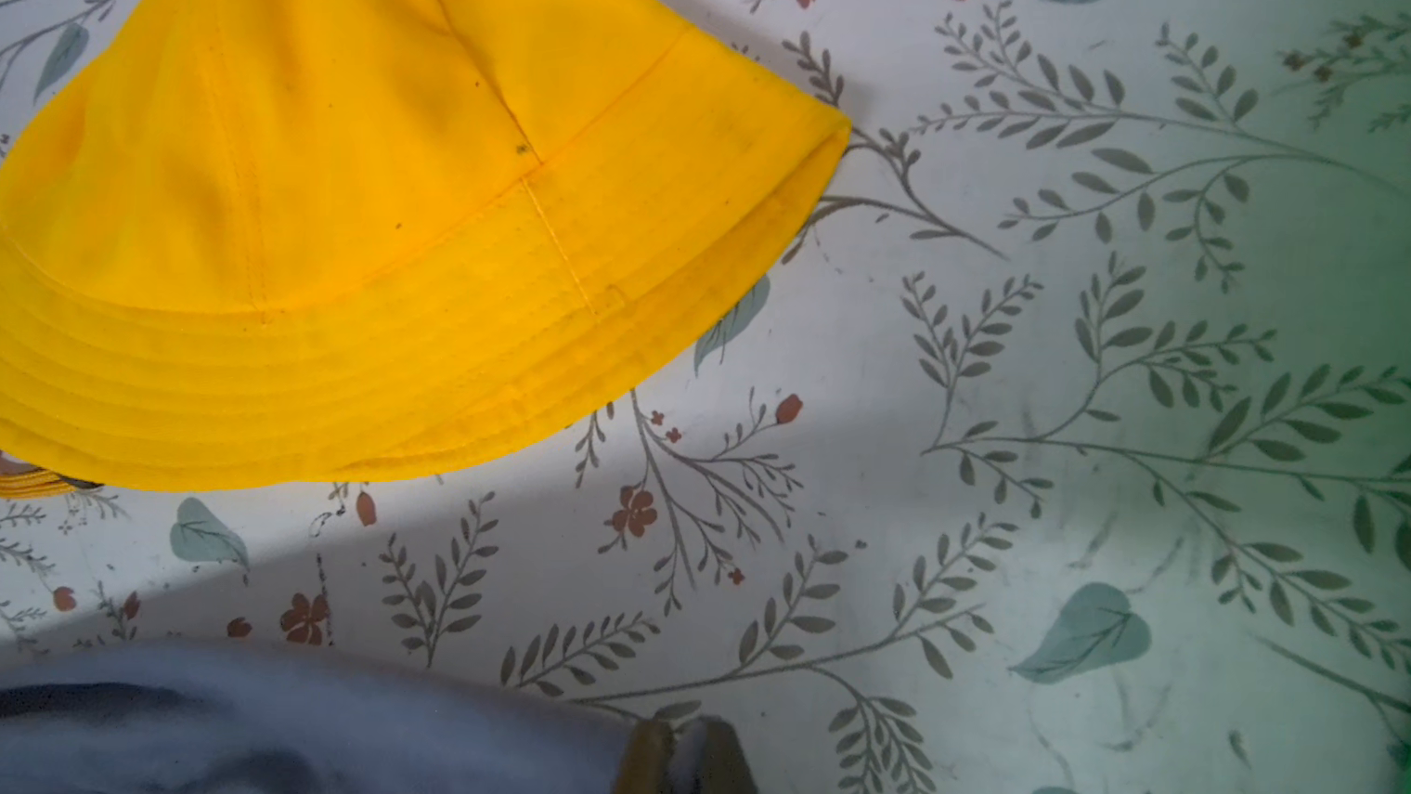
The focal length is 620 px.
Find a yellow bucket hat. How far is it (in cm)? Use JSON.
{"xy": [404, 187], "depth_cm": 17.8}
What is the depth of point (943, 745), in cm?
15.5
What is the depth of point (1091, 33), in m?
0.172
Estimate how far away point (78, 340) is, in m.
0.197
